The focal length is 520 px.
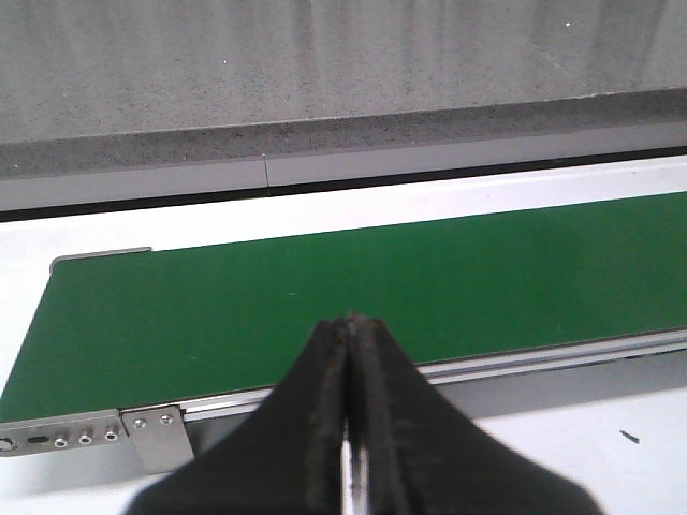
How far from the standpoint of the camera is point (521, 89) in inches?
23.96

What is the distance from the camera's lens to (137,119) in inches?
22.22

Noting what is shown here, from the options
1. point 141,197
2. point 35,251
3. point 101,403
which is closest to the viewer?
point 101,403

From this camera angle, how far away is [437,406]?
80mm

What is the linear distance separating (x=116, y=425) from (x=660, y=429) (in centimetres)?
36.4

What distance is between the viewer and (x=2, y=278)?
51.2 cm

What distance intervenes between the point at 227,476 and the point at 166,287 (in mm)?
361

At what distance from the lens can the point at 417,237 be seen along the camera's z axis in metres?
0.442

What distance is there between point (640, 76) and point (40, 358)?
0.676 metres

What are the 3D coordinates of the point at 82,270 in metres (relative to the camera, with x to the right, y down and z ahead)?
(-0.206, 0.029, 0.417)

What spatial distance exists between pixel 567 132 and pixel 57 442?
1.932ft

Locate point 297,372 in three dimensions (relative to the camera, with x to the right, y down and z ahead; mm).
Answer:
(-8, 24, 92)

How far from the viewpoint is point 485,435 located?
0.072 meters

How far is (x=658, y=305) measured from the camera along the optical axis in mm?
373

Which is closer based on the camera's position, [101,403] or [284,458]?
[284,458]

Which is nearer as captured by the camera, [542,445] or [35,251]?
[542,445]

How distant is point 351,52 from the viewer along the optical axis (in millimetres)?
715

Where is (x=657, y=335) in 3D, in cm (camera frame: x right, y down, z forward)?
(21.0, 6.8, 35.6)

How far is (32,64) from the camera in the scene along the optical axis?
0.692m

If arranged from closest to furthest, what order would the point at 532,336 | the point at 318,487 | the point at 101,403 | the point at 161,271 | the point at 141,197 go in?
the point at 318,487 < the point at 101,403 < the point at 532,336 < the point at 161,271 < the point at 141,197

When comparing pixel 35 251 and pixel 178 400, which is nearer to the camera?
pixel 178 400

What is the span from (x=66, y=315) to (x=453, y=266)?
0.948 feet

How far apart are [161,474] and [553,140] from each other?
54.3 centimetres
